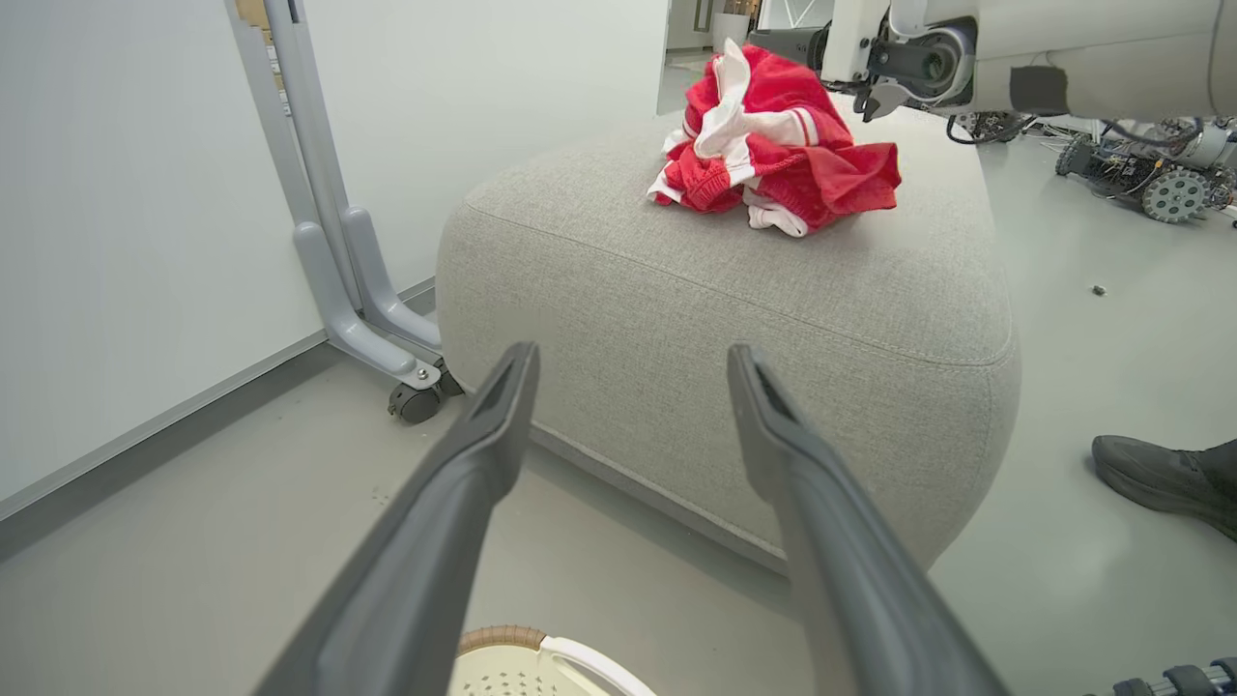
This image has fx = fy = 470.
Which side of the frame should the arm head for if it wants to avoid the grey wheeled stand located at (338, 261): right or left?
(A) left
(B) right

B

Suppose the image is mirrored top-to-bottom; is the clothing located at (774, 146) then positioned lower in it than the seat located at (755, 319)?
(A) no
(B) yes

B

